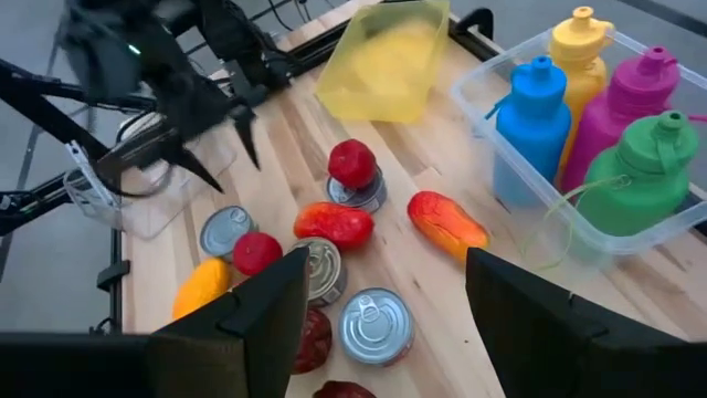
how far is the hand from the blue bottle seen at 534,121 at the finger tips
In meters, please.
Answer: About 0.317 m.
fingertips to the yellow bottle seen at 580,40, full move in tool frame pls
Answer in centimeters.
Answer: Right 21.1 cm, up 8.2 cm and forward 29.0 cm.
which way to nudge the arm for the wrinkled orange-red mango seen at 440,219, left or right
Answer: Right.
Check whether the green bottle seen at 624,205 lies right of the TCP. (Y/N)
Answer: Y.
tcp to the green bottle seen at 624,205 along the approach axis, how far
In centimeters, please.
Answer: About 18.8 cm.
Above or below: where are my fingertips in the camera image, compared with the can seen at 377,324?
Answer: Above.
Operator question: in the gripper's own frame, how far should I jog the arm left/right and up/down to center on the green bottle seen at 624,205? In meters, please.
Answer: Right 0.219 m and down 0.053 m.
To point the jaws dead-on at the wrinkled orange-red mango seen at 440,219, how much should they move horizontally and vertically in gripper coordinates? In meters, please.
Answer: Right 0.092 m and down 0.117 m.
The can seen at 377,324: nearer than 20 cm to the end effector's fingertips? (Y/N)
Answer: N.
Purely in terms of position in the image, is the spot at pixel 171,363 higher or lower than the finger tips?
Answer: Lower.
